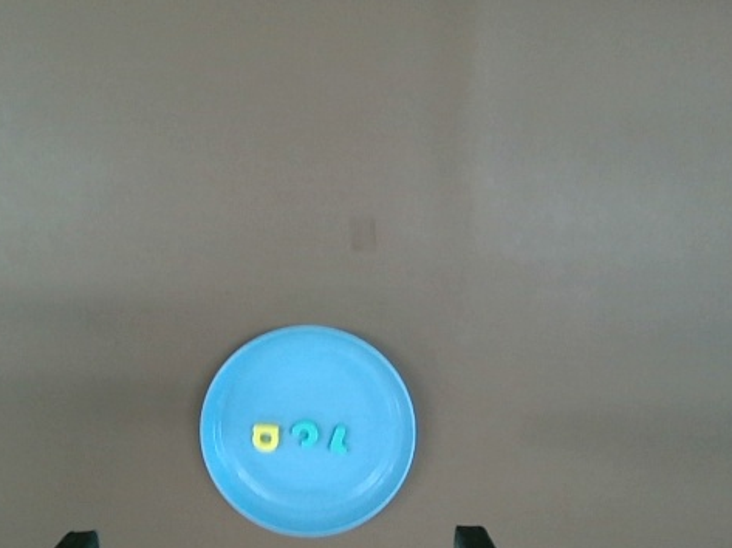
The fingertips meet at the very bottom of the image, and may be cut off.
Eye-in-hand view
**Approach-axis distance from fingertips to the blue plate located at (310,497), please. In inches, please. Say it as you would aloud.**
sixteen inches

